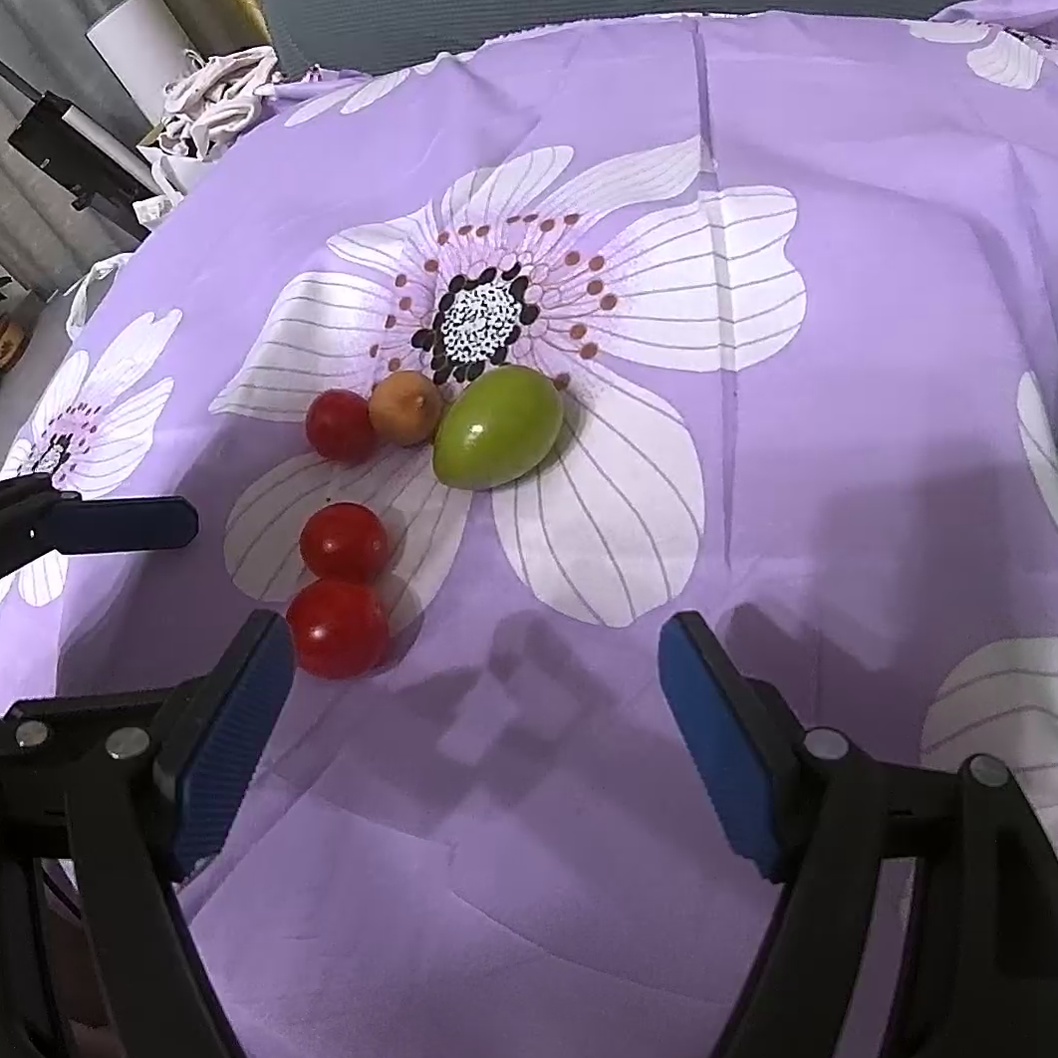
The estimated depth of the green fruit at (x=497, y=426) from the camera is 18.3 cm.
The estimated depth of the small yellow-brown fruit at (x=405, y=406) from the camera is 21.3 cm.
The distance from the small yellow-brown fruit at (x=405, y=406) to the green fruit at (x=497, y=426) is 4.4 cm.
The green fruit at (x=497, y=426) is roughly 4.6 cm across.
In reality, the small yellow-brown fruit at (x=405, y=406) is 2.7 cm wide.
